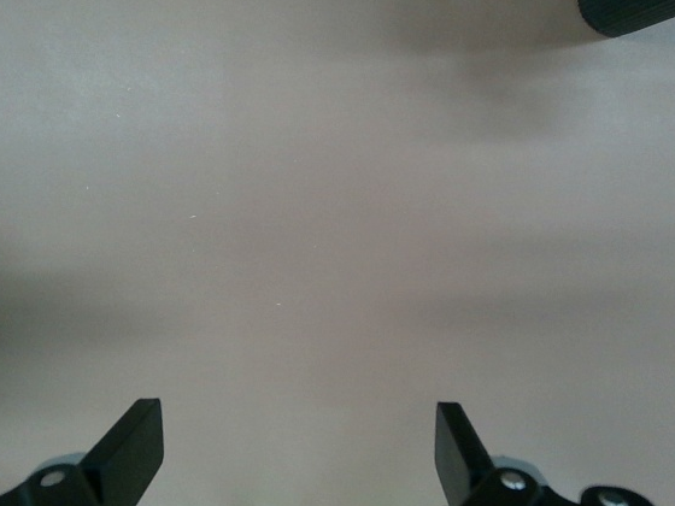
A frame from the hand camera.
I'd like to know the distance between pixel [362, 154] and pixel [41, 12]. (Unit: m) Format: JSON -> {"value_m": 0.395}
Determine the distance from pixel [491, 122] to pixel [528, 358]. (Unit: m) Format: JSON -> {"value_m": 0.311}
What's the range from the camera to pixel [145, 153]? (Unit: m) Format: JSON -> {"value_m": 0.549}
